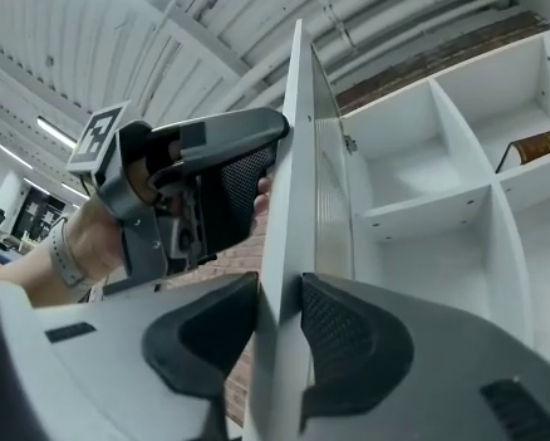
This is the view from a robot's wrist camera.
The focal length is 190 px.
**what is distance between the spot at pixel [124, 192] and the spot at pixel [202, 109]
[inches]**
77.2 inches

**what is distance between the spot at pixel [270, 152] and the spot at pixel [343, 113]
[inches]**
40.0 inches

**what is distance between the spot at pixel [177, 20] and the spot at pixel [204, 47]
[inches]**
10.5 inches

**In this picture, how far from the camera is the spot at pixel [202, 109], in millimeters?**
It's roughly 1628 millimeters from the lens.

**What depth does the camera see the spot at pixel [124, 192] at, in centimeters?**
11.0 centimeters or so.

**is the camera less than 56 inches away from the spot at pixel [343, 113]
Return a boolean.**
true

